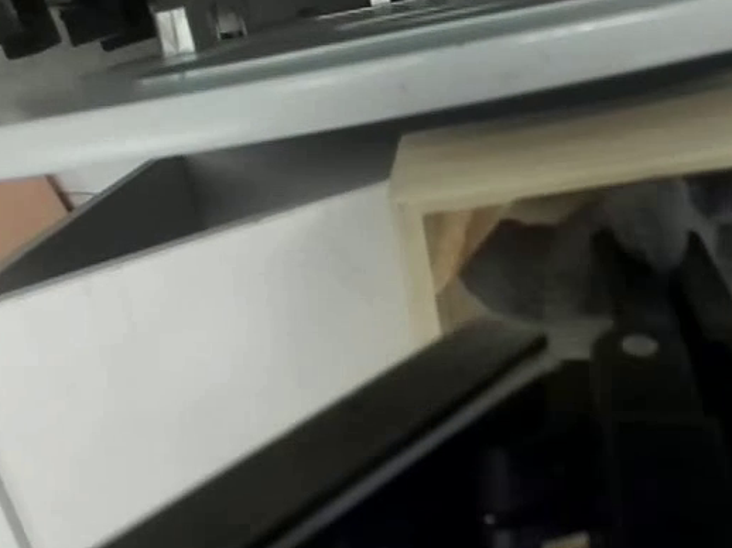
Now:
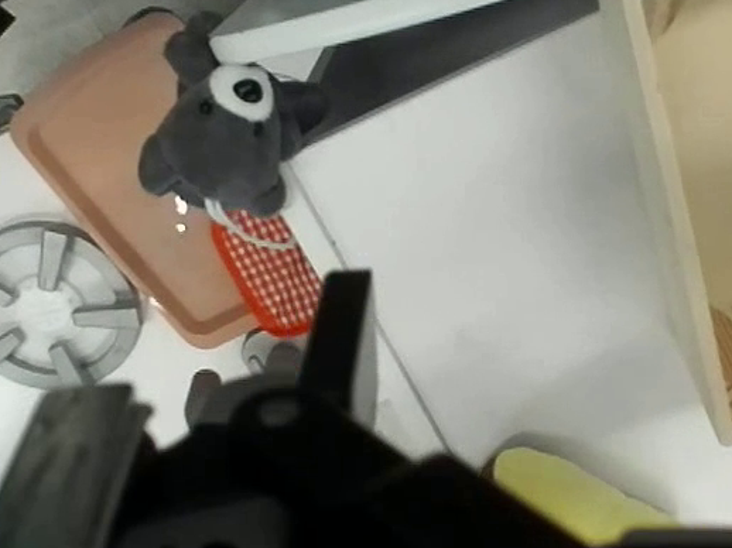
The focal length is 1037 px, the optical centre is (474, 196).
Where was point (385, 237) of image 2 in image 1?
[62, 456]
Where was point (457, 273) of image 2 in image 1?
hidden
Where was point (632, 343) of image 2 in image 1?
out of view
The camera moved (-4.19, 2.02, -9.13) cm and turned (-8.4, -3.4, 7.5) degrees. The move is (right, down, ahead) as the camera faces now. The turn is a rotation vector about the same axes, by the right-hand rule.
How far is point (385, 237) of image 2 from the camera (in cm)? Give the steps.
In image 1: (62, 456)
Lens distortion: small
Corrected for the turn = (62, 456) rotated by (8.4, 3.4, -7.5) degrees = (168, 341)
Disparity in x = 168 - 385 = -217 px
Pixels from centre = 168 - 474 = -306 px
Depth = (focal length * move right - pixels from centre * move ahead) / disparity = (1037 * (-4.19) - (-306) * (-9.13)) / (-217) = (-4345.03 - 2793.78) / (-217) = -7138.81 / (-217) = 32.9 cm
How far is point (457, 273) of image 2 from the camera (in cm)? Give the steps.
In image 1: hidden, so can't triangulate
Estimated depth: about 33.4 cm
